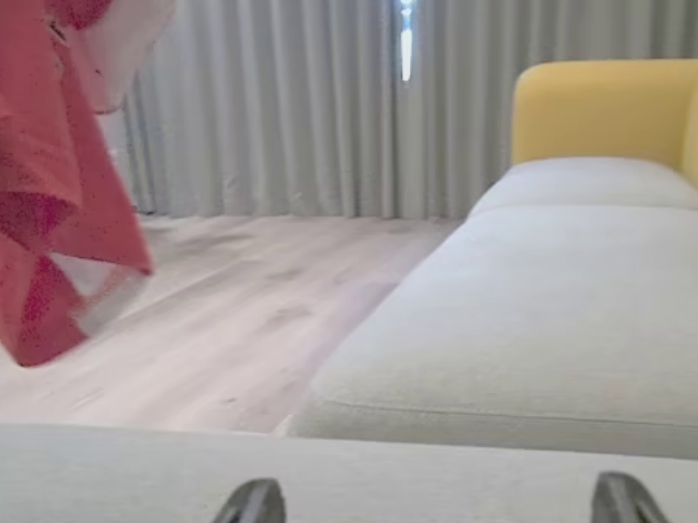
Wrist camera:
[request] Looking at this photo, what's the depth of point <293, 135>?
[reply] 4.00 m.
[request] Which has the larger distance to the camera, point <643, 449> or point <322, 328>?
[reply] Point <322, 328>.
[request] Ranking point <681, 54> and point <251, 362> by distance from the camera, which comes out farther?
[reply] Point <681, 54>.
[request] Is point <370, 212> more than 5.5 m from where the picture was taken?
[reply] No.
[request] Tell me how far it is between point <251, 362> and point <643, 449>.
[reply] 1.34 m.
